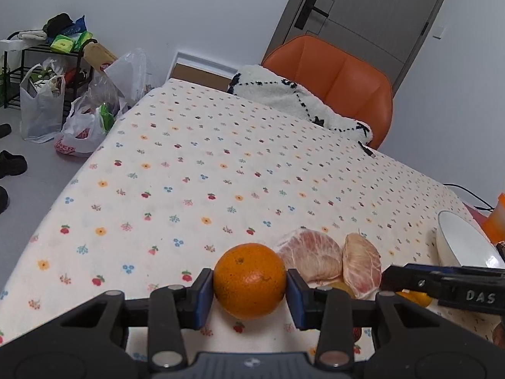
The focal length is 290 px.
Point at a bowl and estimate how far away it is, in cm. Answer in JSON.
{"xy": [461, 246], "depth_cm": 35.7}
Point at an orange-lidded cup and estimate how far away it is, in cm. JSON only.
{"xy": [495, 224], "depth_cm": 47.8}
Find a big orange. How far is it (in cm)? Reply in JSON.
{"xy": [248, 274], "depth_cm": 13.4}
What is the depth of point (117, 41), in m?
1.354
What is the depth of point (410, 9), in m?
1.256
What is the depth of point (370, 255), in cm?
23.1
